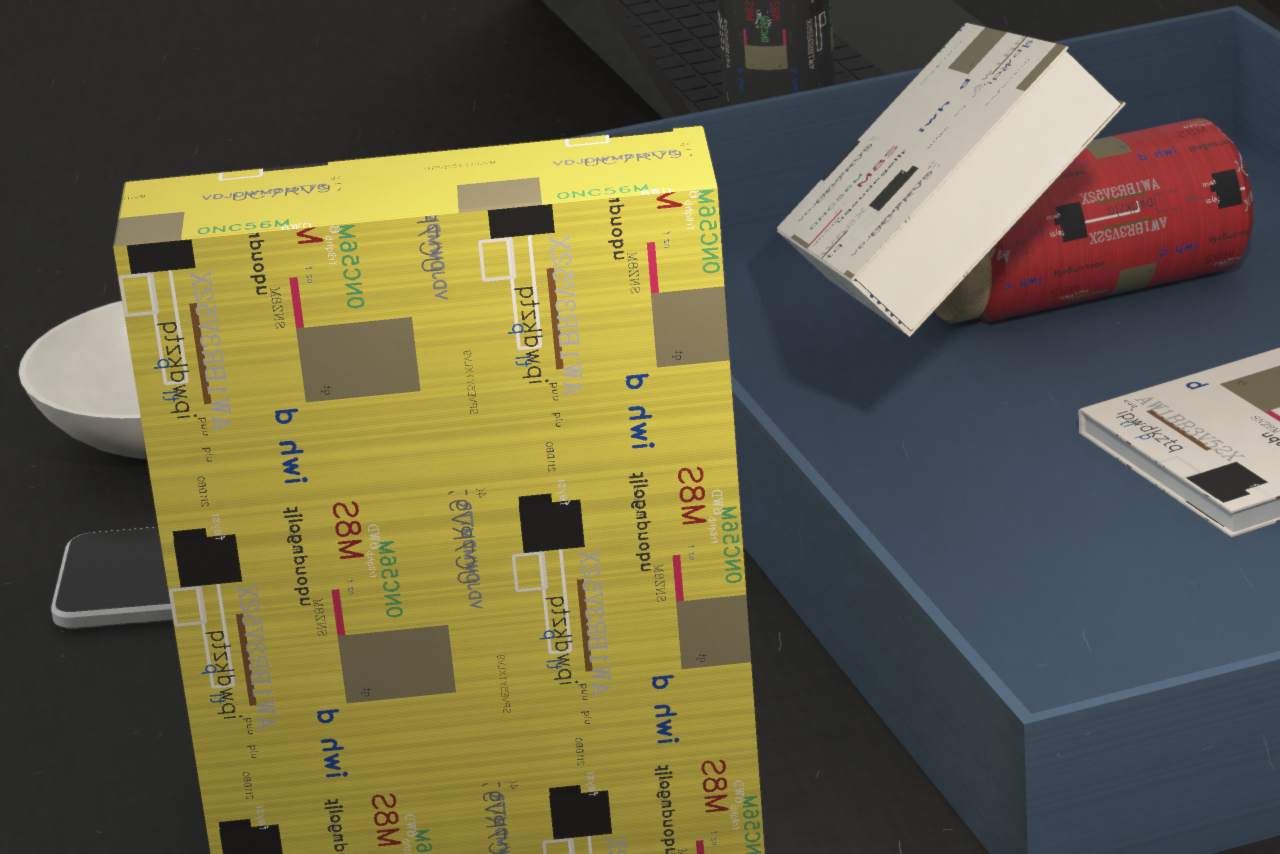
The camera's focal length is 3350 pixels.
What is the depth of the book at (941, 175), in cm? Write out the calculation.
True size: about 14.3 cm
Edges: (839, 286), (1062, 45)
Size in pixels = sqrt((1062 - 839)^2 + (286 - 45)^2) = 328 px
Distance from the camera = focal length * true size / size in pixels = 3350 * 14.3 / 328 = 146.1 cm
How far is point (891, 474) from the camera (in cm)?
149.0
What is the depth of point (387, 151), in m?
1.888
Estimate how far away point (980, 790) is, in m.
1.222
